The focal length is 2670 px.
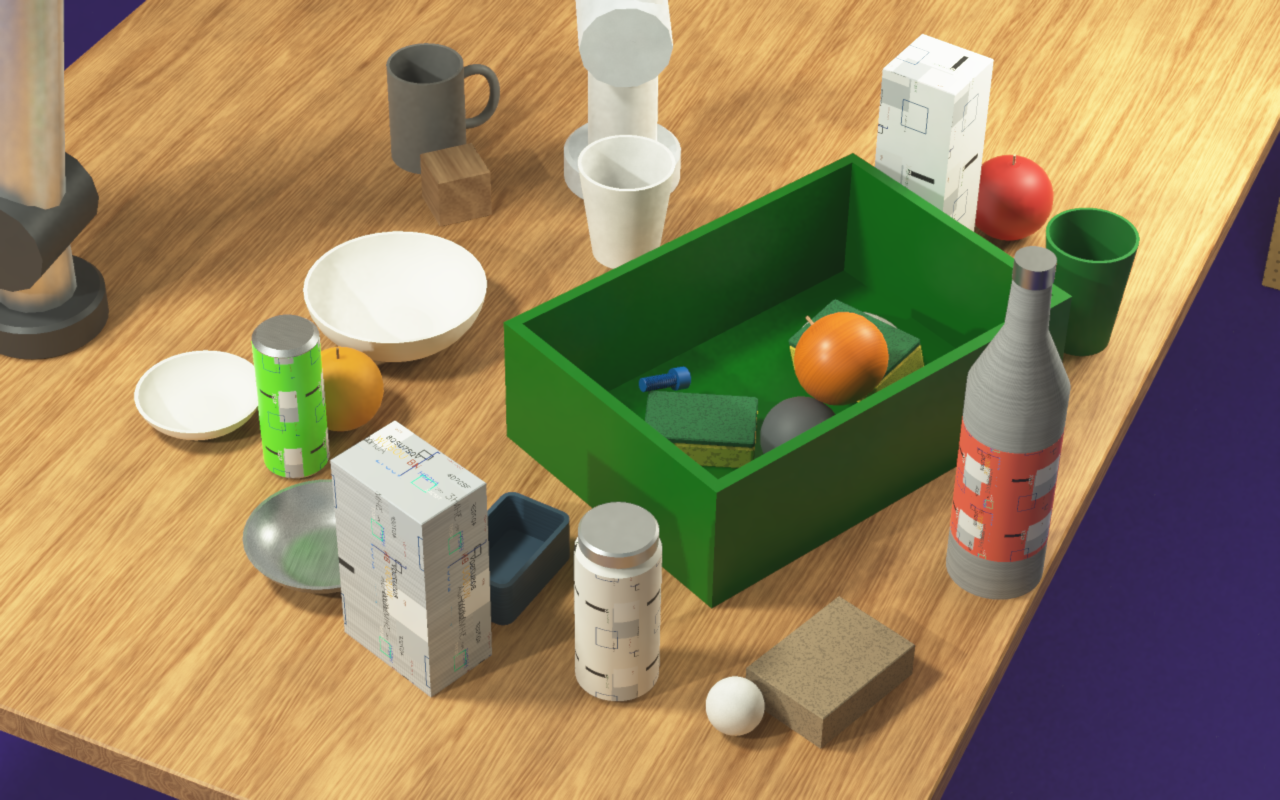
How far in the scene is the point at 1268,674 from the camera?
3.006 m

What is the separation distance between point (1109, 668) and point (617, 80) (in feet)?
3.367

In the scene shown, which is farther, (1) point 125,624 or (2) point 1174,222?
(2) point 1174,222

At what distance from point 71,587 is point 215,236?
459 mm

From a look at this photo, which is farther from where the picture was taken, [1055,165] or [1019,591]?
[1055,165]

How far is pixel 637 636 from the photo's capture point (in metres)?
1.934

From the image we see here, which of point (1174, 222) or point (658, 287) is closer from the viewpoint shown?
point (658, 287)

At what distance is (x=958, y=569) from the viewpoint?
2070mm

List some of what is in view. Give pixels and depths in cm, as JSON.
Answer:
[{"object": "box", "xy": [935, 124], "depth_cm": 226.1}, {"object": "cup", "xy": [1091, 272], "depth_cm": 222.7}]

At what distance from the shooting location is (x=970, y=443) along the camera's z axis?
6.533 feet

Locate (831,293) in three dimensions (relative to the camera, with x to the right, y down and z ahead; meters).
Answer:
(0.169, -0.094, 2.357)

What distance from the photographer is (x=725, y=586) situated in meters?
2.053

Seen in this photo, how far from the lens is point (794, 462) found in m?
2.026

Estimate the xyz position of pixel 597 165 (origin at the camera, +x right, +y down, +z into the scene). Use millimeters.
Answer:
(-38, -209, 2379)

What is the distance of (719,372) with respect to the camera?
2271 millimetres

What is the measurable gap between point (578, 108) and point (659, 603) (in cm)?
77.3

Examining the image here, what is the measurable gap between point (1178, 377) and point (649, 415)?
1402 millimetres

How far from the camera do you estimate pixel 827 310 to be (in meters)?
2.241
